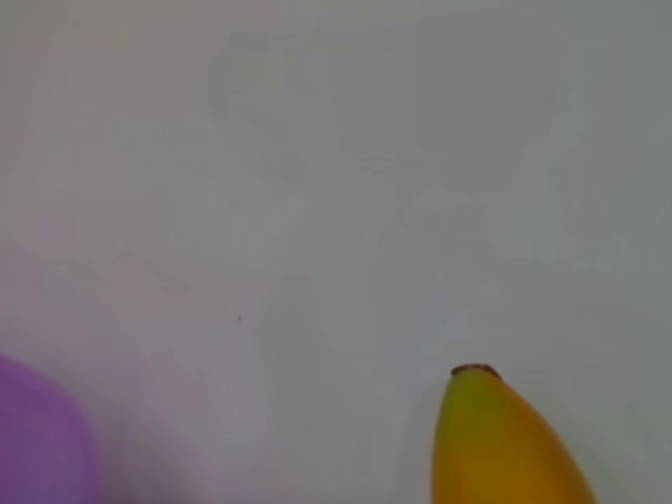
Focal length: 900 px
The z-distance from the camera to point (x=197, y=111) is 278mm.
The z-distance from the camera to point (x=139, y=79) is 289mm.
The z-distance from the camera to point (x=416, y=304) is 240mm.
